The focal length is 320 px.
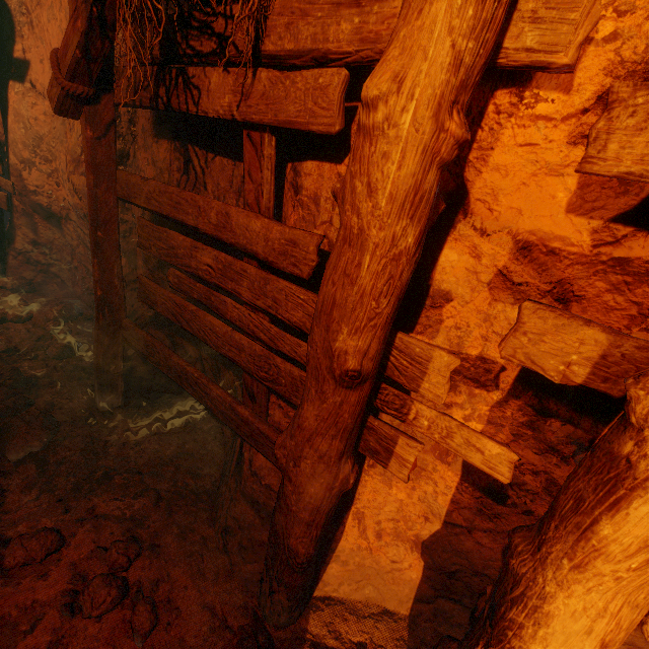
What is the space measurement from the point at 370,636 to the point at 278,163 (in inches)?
127

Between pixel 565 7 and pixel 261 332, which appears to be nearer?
pixel 565 7

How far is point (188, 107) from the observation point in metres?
2.03

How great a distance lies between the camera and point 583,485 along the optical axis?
1.02 metres

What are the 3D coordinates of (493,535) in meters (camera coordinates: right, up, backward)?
(1.05, -1.32, -2.02)

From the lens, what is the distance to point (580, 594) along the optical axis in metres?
1.01

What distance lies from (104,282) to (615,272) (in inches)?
139

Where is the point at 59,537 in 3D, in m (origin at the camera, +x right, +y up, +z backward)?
(-1.73, -1.40, -2.12)

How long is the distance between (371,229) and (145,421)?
3.31 m

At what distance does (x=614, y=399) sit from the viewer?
114cm

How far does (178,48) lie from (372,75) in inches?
64.2

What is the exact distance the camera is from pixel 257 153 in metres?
1.89

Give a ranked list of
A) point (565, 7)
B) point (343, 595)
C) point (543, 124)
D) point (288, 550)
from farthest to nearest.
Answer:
point (343, 595), point (288, 550), point (543, 124), point (565, 7)

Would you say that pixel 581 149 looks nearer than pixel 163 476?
Yes

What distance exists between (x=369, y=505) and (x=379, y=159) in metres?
2.12

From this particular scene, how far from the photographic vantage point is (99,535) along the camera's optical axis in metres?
2.29

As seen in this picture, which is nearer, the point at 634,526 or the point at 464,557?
the point at 634,526

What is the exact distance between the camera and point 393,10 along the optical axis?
4.10 feet

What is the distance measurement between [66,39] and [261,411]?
270 centimetres

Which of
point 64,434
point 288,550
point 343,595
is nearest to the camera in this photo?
point 288,550

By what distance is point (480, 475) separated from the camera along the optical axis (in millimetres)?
1988

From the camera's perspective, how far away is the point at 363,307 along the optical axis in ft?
4.22

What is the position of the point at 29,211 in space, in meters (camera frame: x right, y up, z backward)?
(-4.43, 1.70, -4.88)
